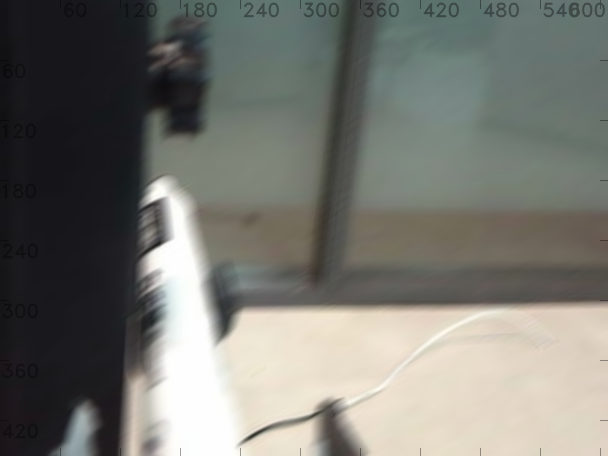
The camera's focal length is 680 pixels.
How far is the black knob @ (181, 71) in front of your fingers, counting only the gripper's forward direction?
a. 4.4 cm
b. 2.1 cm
a. 4.4 cm
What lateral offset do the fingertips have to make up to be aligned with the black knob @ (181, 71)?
0.7 cm left
